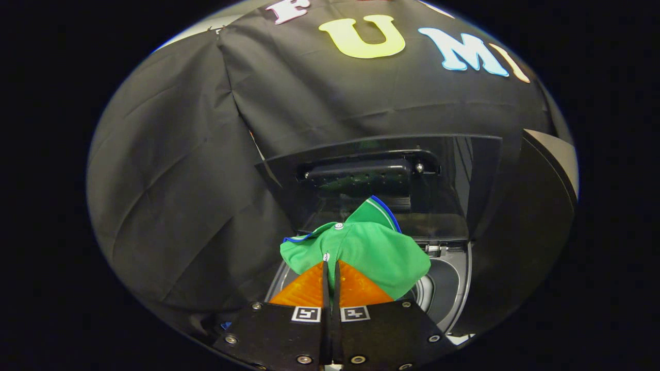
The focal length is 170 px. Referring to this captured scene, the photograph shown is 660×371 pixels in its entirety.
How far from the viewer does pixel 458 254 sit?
22.0 centimetres

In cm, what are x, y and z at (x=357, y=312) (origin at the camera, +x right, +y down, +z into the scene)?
(1.1, 6.9, 6.3)

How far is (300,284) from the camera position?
0.101 metres

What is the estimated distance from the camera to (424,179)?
0.607ft

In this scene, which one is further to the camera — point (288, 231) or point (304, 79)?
point (288, 231)

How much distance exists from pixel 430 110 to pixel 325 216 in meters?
0.609

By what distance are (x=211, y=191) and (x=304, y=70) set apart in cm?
64.6

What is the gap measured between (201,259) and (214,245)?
10.3 centimetres

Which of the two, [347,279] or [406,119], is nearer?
[347,279]

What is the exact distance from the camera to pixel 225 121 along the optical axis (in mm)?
507

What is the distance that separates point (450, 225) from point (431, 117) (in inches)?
21.44

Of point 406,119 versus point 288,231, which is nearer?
point 406,119

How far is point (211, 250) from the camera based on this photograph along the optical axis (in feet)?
1.711

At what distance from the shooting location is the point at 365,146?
189mm

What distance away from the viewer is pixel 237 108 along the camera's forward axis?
1.747ft

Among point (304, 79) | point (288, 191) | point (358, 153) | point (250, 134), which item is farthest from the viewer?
point (250, 134)

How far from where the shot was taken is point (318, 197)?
0.275m

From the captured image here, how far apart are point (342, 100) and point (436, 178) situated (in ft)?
1.786

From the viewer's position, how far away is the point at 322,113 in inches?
23.20

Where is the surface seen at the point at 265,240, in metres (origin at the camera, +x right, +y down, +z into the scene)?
(-0.316, 0.255, 0.699)

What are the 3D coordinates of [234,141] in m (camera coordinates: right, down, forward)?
(-0.395, -0.230, 0.552)

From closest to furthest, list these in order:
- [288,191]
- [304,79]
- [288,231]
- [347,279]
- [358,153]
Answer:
1. [347,279]
2. [358,153]
3. [288,191]
4. [304,79]
5. [288,231]

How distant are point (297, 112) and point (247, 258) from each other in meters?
0.753
